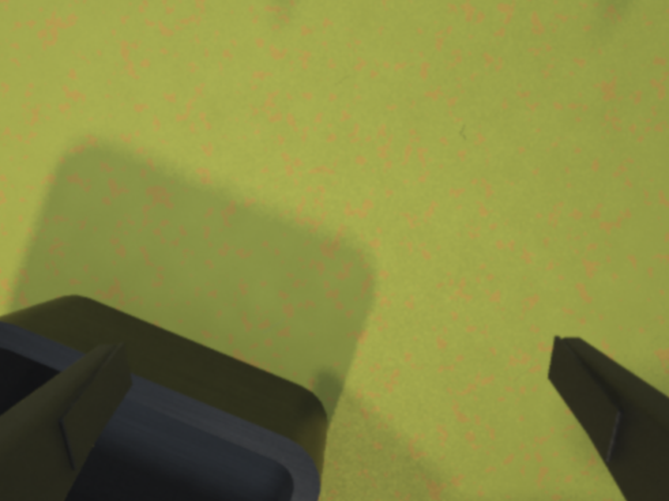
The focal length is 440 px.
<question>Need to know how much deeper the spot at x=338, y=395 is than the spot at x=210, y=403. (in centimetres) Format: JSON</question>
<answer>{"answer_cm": 3.6}</answer>
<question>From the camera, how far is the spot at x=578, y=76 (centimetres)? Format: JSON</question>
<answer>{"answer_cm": 15.6}</answer>
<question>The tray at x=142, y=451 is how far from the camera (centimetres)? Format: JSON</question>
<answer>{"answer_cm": 17.5}</answer>
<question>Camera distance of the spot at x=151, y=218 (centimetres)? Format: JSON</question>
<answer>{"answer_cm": 16.8}</answer>
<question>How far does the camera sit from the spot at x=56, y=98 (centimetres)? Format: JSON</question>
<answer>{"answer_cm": 16.5}</answer>
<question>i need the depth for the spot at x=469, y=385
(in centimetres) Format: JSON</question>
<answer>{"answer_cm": 17.0}</answer>
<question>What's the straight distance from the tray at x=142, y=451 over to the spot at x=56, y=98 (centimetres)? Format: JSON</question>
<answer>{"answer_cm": 13.8}</answer>
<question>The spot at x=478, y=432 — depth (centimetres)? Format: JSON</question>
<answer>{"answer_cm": 17.1}</answer>
